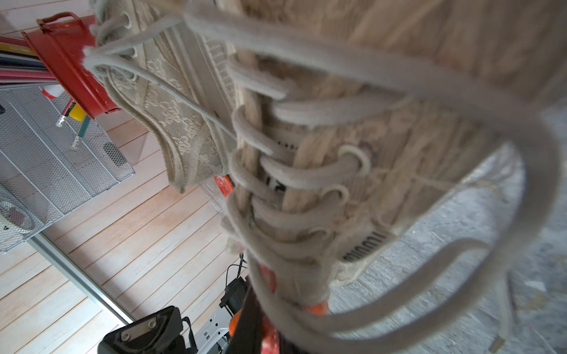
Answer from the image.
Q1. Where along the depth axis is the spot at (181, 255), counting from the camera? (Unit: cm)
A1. About 80.9 centimetres.

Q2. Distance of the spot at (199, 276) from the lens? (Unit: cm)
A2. Its depth is about 86.2 centimetres.

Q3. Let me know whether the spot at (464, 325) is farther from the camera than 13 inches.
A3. nope

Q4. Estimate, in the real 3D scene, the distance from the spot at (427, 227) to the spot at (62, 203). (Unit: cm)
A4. Around 76.0 centimetres, point to point.

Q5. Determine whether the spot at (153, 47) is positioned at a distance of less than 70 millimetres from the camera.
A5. nope

